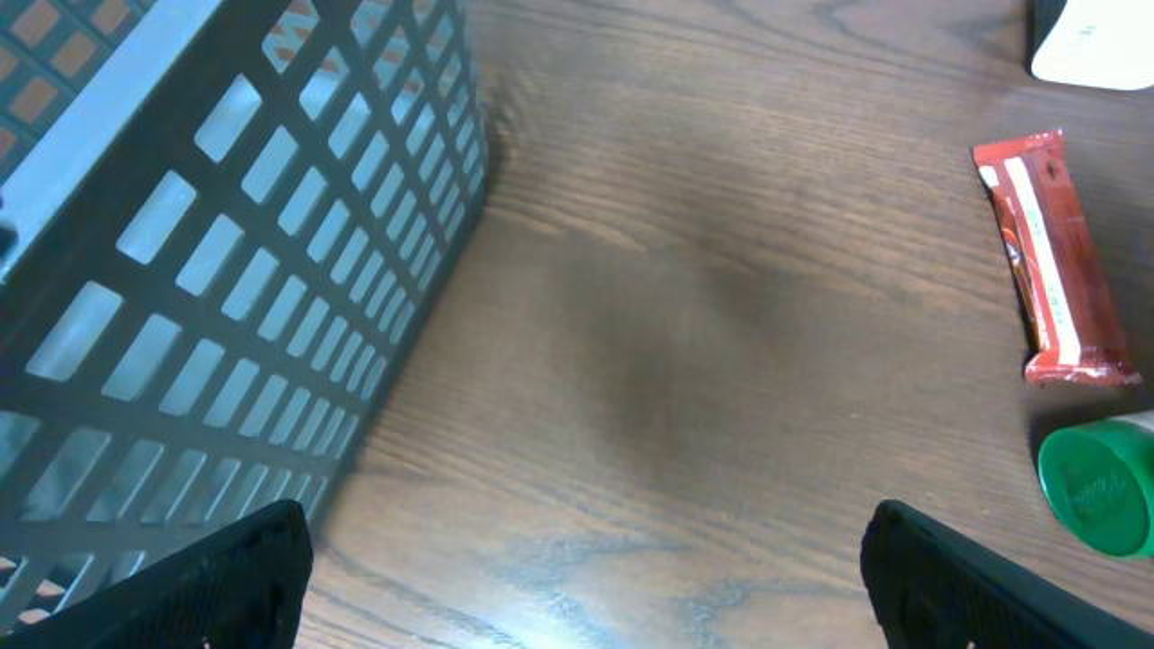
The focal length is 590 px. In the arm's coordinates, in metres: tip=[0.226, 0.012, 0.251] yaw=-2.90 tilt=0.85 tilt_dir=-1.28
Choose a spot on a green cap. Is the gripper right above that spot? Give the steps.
Green cap: pixel (1095, 458)
Where the gripper would land: (604, 556)
Gap right in the image ≈ 0.248 m
Gap up in the image ≈ 0.046 m
Image right, in the arm's axes = (cos(yaw), sin(yaw)) = (cos(-2.90), sin(-2.90)) = (-0.971, -0.239)
Image up, in the arm's axes = (-sin(yaw), cos(yaw)) = (0.239, -0.971)
Move = gap right × image right + gap up × image up = 0.248 × (-0.971, -0.239) + 0.046 × (0.239, -0.971) = (-0.230, -0.104) m
Target = tip + move = (0.226, 0.012) + (-0.230, -0.104) = (-0.004, -0.092) m
Distance to move = √((-0.230)² + (-0.104)²) = 0.252 m
Lined up (within 0.02 m)? 0.252 ≥ 0.02, so no
